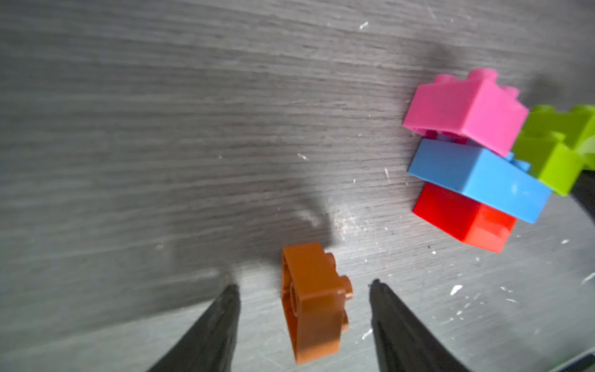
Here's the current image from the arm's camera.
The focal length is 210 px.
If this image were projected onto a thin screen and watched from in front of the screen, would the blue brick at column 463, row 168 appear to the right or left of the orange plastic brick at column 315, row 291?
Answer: right
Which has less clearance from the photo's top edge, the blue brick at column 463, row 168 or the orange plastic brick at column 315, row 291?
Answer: the blue brick
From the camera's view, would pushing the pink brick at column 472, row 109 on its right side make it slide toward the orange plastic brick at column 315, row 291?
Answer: yes
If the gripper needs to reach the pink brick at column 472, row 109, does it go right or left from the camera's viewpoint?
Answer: right
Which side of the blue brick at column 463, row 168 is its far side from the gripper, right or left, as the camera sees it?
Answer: right
